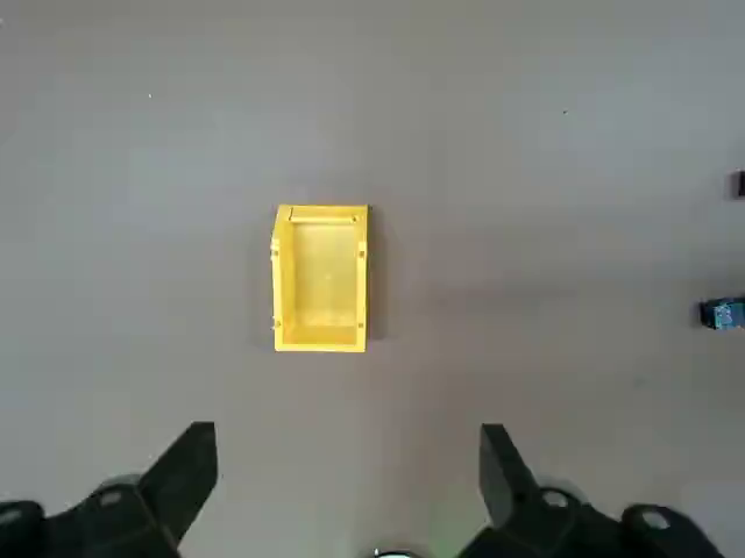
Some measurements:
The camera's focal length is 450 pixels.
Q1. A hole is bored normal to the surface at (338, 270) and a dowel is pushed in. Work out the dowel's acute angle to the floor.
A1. 87 degrees.

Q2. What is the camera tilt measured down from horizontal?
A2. 79 degrees.

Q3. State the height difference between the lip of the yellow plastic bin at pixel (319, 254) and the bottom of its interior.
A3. 7.0 cm.

